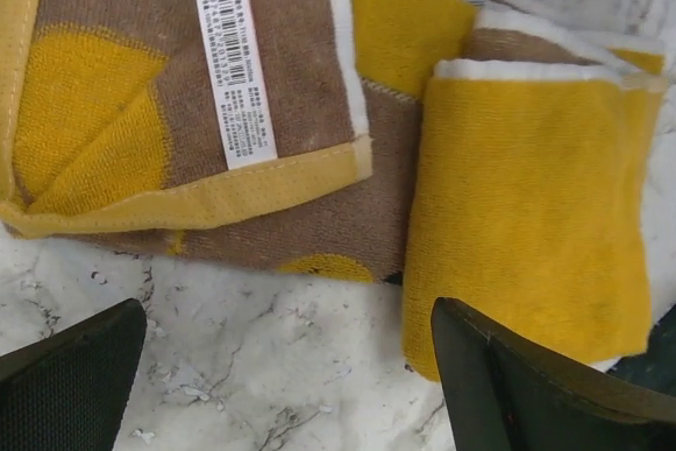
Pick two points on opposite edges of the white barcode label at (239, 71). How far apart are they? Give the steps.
Actual size: about 1.5 cm
Opposite edges: (211, 77), (261, 68)
Size in the image = sqrt((261 - 211)^2 + (77 - 68)^2) = 51 px
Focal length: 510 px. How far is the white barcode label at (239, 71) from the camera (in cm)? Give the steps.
Distance = focal length * actual size / size in the image = 510 * 1.5 / 51 = 15.0 cm
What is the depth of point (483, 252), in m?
0.182
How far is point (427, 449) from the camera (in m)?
0.237
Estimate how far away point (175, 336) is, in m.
0.186
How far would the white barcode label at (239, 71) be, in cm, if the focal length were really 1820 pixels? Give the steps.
Distance = focal length * actual size / size in the image = 1820 * 1.5 / 51 = 53.5 cm
